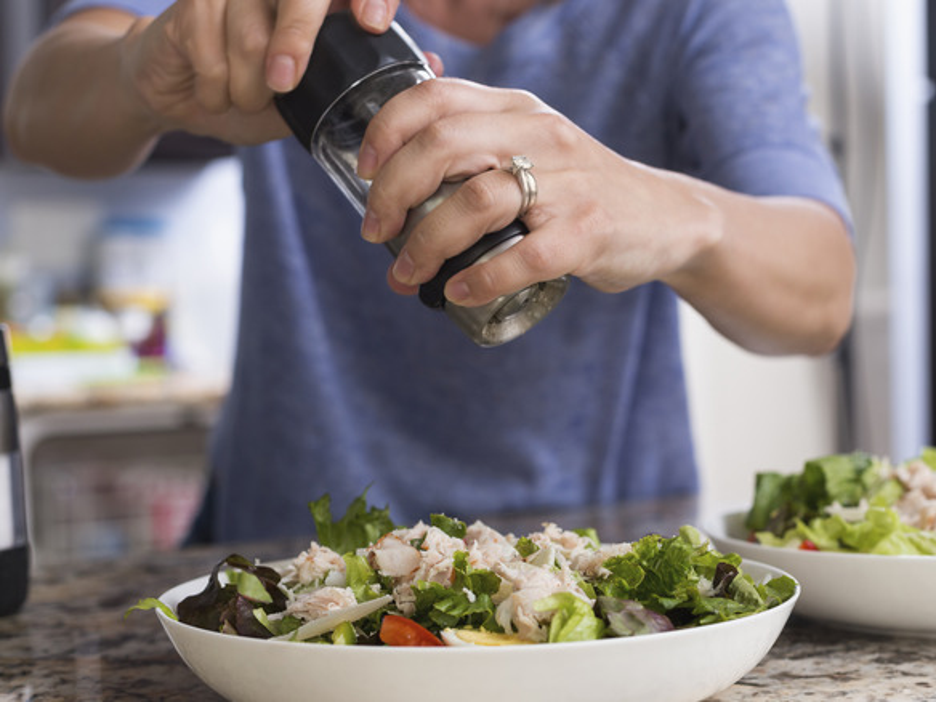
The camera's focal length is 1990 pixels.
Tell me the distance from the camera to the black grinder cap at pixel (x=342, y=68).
823 mm.
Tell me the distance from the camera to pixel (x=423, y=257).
804 mm.
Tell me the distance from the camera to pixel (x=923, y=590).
812 mm.
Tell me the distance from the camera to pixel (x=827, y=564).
830 mm.
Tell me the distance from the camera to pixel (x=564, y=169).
840 mm.
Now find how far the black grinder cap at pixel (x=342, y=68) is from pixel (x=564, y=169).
102 mm.
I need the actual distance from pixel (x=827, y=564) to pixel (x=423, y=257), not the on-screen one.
211 mm.
